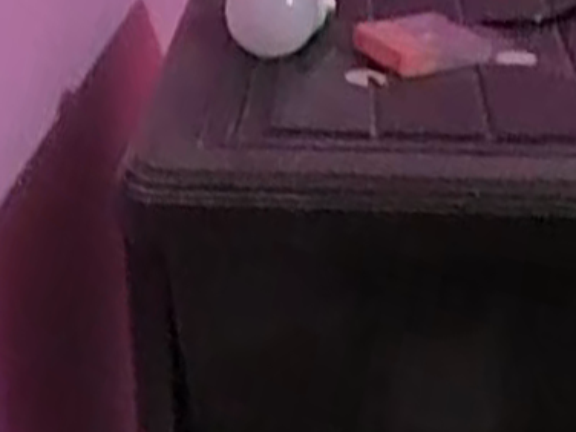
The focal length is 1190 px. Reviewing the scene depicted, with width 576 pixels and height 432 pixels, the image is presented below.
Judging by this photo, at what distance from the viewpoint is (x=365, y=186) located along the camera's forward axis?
0.554m

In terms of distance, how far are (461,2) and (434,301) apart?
305 millimetres

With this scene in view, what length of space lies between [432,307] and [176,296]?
13.5cm

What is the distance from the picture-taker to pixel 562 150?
1.904 ft

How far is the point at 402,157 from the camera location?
569mm

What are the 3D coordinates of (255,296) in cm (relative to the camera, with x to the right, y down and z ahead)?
(-1.8, 4.3, 63.2)

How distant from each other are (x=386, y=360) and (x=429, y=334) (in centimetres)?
3.4

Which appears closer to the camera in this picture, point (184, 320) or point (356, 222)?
point (356, 222)

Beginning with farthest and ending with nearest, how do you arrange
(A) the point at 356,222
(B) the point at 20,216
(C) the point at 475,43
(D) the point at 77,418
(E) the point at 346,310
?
(D) the point at 77,418
(B) the point at 20,216
(C) the point at 475,43
(E) the point at 346,310
(A) the point at 356,222

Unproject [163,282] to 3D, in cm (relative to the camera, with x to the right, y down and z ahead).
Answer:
(-6.5, 3.5, 61.9)

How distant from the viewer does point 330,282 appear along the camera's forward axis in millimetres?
620

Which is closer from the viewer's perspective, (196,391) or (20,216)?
(196,391)

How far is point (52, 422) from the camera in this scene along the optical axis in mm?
1134

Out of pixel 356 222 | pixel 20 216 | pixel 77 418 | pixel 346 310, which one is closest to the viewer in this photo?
pixel 356 222

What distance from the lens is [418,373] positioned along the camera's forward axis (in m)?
0.674

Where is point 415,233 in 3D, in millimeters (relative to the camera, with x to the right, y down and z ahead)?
(61, 8, 570)

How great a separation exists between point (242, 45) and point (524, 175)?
0.227 metres

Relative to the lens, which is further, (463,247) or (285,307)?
(285,307)

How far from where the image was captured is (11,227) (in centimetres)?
98.8

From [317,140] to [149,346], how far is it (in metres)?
0.156

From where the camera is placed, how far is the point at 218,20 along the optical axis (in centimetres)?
72.7

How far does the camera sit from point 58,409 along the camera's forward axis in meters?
1.124

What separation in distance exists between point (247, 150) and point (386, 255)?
87 millimetres
